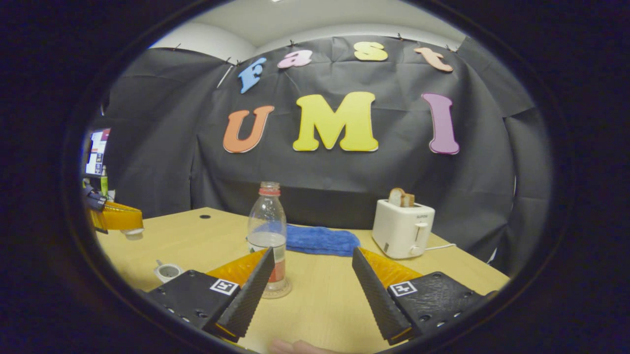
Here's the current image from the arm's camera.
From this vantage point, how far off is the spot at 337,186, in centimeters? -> The depth is 62.1 centimeters.
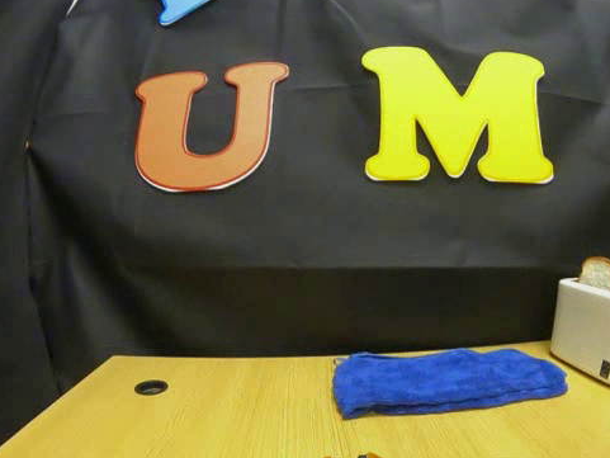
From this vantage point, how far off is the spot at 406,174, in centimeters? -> The depth is 67.4 centimeters.
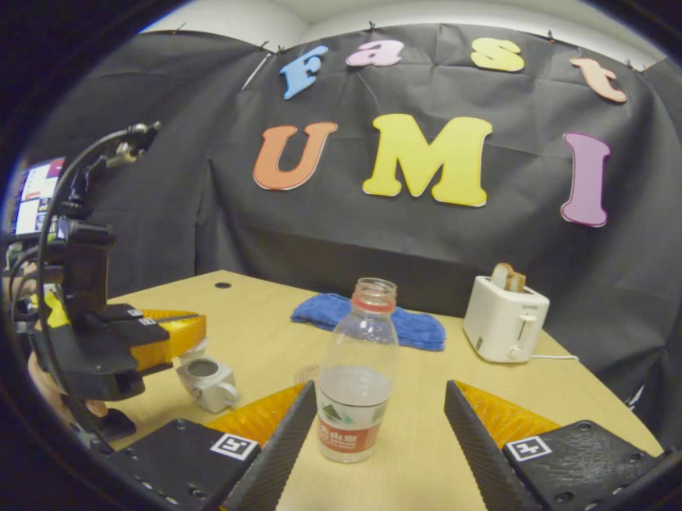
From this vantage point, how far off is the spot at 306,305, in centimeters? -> The depth is 61.1 centimeters.
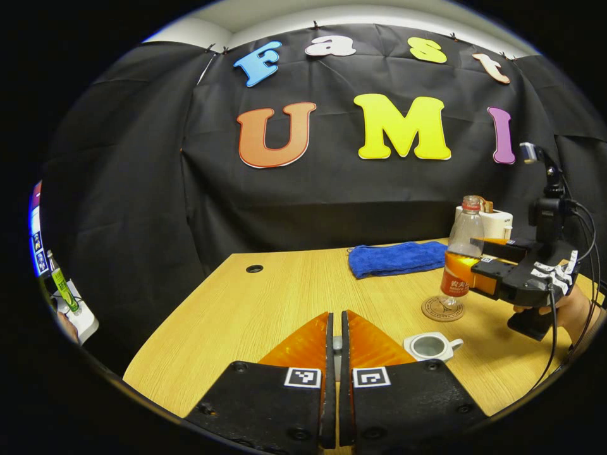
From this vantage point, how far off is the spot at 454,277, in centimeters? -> The depth is 25.2 centimeters.
